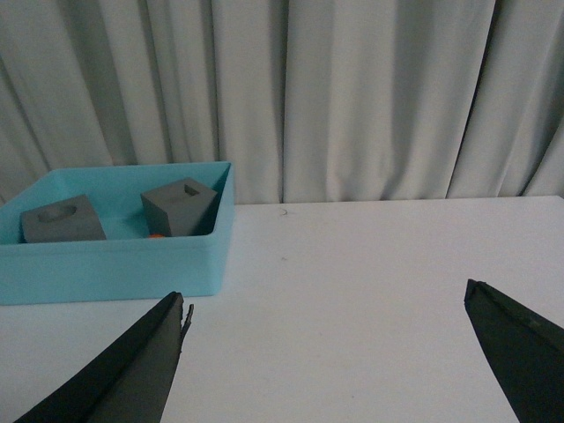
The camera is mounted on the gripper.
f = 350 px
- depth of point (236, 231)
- About 63.7 centimetres.
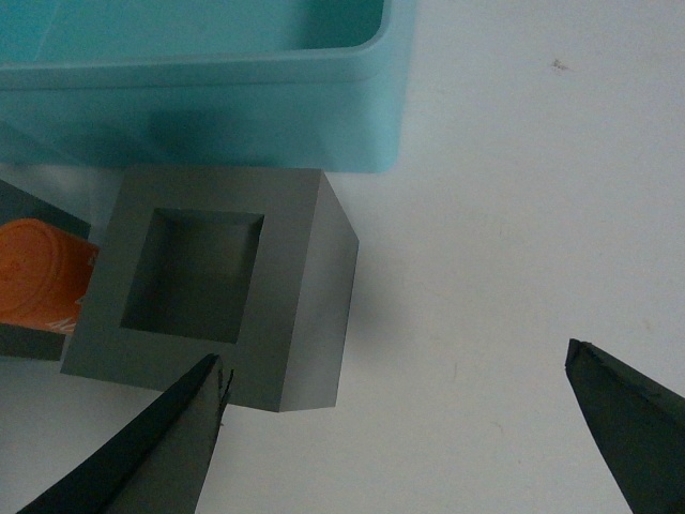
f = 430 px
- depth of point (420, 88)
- About 27.6 centimetres.
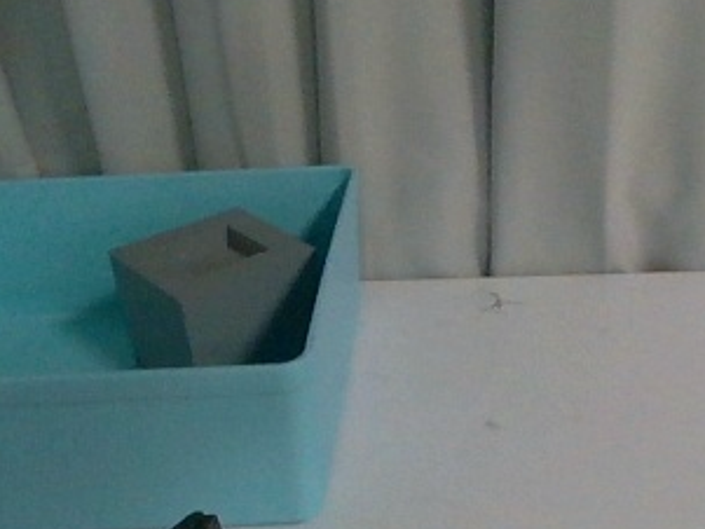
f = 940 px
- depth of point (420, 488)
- About 51.2 centimetres.
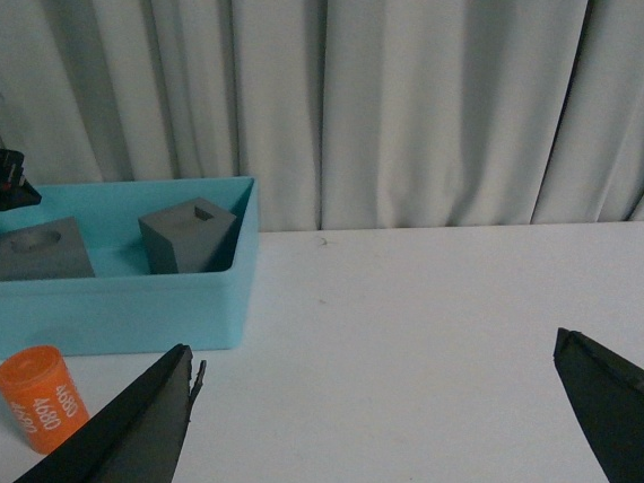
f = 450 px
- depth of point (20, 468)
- About 36.5 centimetres.
